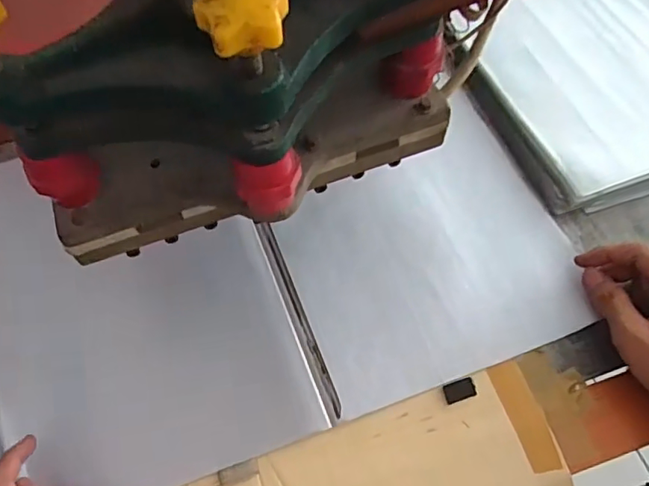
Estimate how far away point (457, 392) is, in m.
0.377
